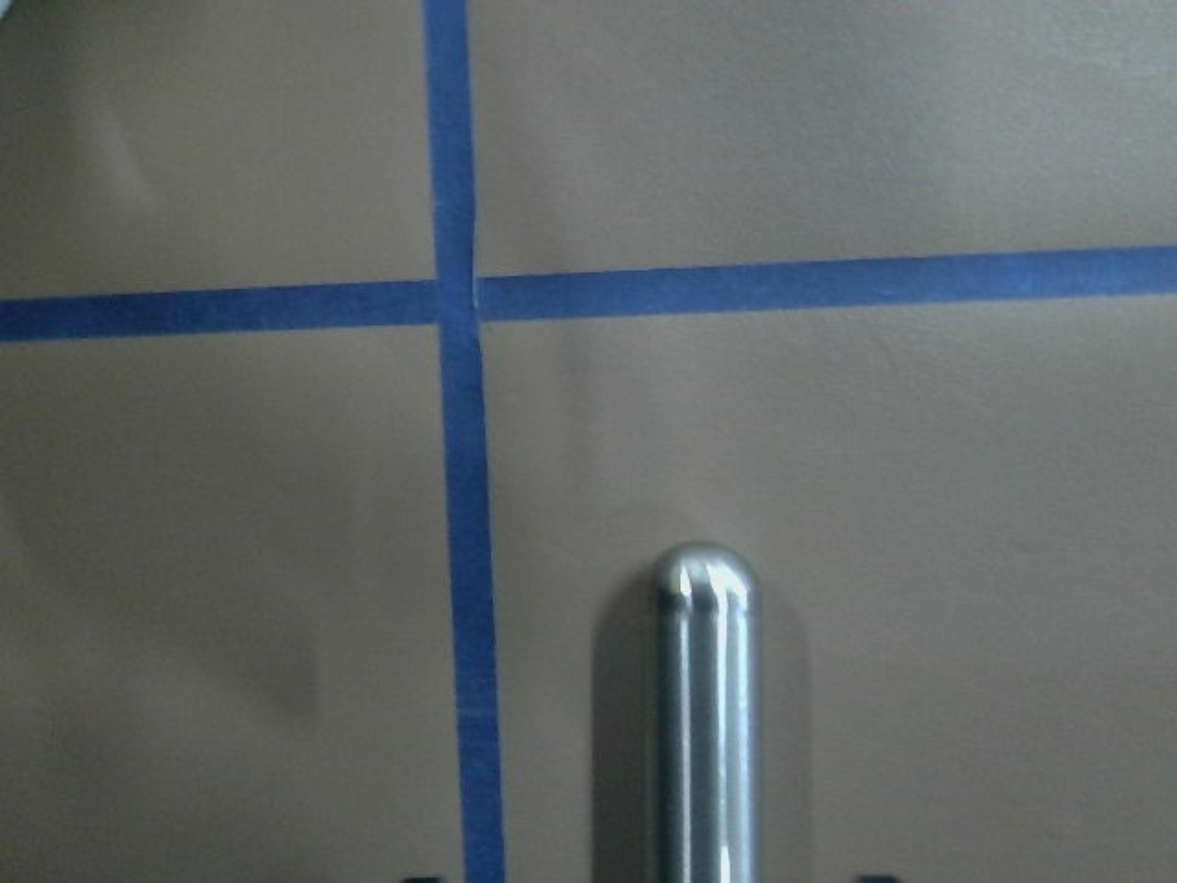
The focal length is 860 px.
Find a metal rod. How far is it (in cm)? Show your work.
Pixel: (705, 587)
Edges: (657, 712), (756, 712)
Size in the image = 756 − 657 = 99 px
Actual size ≈ 2.1 cm
Depth = focal length × actual size / size in the image = 860 × 2.1 / 99 = 18.2 cm
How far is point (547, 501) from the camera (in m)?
0.191
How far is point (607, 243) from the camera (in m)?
0.186
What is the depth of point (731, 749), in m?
0.182
